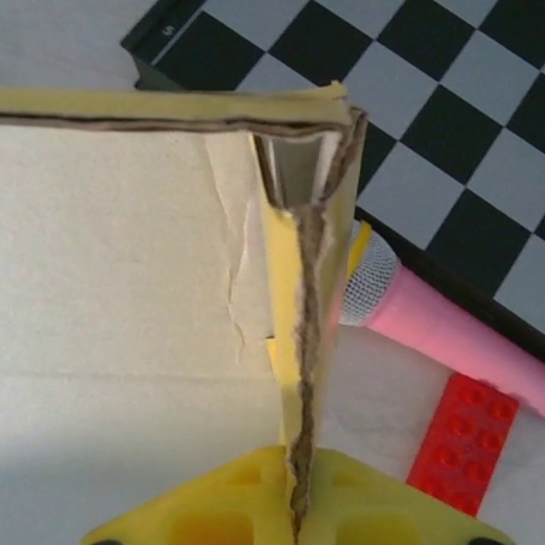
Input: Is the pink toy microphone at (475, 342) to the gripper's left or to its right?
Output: right
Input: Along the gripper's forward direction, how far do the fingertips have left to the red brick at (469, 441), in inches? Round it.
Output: 5
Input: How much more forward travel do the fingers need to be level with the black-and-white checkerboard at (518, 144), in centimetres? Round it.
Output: 21
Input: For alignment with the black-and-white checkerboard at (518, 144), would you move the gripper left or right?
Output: right
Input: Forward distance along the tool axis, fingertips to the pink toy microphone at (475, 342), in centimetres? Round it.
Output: 16
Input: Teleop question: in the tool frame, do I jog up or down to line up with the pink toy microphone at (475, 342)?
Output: down
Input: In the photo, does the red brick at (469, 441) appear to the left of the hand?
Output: Nope.
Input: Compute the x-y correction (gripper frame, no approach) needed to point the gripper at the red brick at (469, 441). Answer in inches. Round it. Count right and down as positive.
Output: [3, 5]
